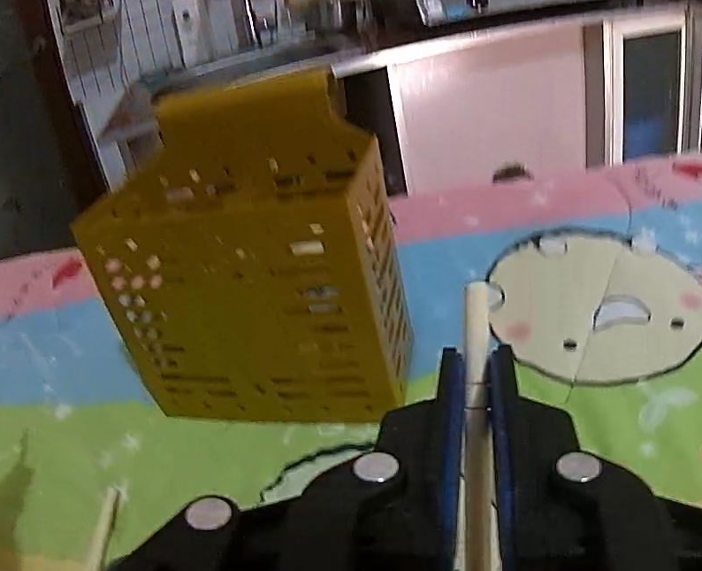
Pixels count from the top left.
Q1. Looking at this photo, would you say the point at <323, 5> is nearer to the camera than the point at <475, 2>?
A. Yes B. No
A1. B

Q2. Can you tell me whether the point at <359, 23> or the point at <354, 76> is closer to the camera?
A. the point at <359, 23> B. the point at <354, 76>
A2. B

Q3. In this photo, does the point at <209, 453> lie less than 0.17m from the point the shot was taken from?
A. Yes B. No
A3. B

